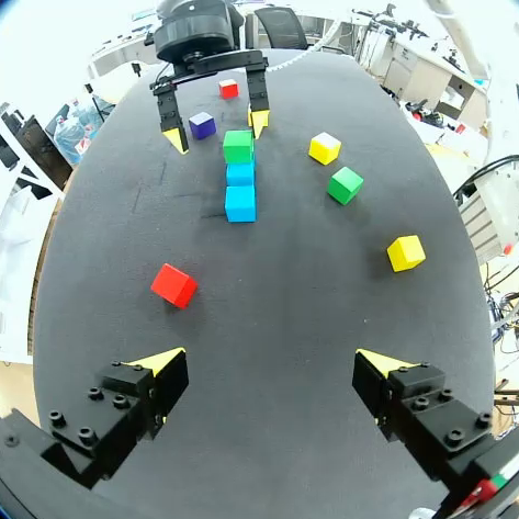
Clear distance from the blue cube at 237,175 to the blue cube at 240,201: 13 mm
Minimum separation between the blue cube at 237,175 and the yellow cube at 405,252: 172 mm
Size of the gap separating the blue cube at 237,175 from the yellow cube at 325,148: 87 mm
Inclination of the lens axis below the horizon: 68°
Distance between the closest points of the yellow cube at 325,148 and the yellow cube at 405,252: 138 mm
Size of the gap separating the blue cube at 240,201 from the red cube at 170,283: 76 mm
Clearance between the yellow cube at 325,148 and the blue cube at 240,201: 111 mm
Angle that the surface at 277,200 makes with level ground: 0°
